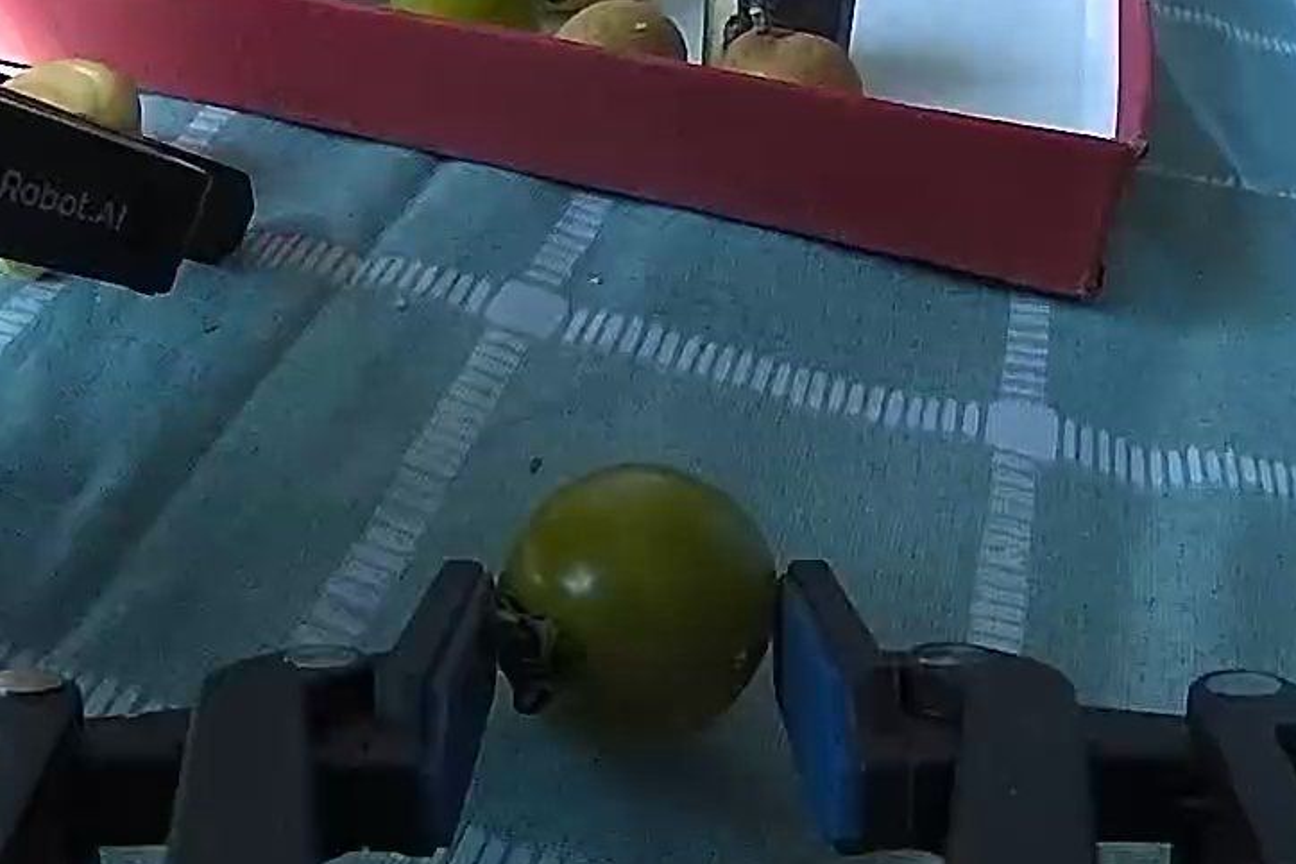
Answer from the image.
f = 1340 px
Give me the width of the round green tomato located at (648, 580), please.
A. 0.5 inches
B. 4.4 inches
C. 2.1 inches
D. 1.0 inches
D.
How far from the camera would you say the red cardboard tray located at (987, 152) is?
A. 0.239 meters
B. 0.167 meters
A.
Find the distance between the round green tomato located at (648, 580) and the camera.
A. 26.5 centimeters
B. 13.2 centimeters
B.
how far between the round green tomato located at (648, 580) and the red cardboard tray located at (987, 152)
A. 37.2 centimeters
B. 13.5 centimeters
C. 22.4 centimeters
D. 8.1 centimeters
B.
